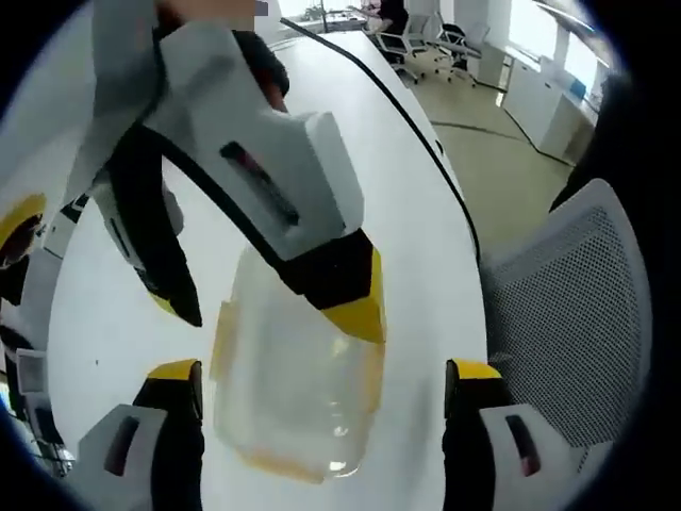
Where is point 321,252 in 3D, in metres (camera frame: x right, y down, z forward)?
(-0.003, -0.001, 0.063)

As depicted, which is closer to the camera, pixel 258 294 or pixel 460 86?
pixel 258 294

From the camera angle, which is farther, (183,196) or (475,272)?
(183,196)

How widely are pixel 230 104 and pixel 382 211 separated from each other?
23.6cm

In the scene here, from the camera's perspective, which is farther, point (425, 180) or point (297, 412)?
point (425, 180)

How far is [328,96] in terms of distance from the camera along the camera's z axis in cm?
40.5

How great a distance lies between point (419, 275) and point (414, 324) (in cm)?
5.1

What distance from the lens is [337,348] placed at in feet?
0.654

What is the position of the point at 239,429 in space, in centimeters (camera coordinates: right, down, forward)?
(-9.8, 17.8, 16.8)

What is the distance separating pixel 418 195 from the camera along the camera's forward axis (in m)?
0.264

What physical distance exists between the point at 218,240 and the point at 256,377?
17.8 cm

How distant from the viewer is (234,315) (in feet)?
0.734

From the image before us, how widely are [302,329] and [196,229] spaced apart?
0.713 ft

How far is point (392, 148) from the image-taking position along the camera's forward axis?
306 millimetres

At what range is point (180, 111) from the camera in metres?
0.037

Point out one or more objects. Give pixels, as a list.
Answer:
- grey mesh office chair (576, 308)
- clear plastic food container (288, 411)
- black cable (428, 147)
- white table (116, 319)

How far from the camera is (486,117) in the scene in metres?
1.574

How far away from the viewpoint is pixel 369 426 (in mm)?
163
